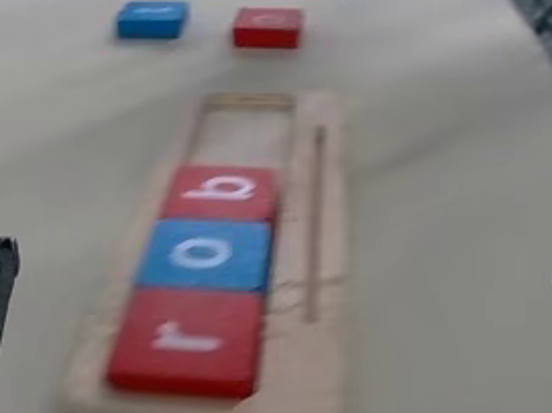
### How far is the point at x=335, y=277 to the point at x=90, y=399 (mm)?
~66 mm

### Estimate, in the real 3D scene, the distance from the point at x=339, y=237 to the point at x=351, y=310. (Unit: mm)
~23 mm

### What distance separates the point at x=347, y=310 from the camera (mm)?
~195 mm

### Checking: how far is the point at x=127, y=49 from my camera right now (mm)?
~358 mm

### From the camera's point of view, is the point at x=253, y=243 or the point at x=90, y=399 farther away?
the point at x=253, y=243

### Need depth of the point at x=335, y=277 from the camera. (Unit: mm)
~195 mm

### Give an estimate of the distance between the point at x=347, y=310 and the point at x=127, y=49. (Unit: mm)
~206 mm

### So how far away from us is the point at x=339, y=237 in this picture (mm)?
~211 mm

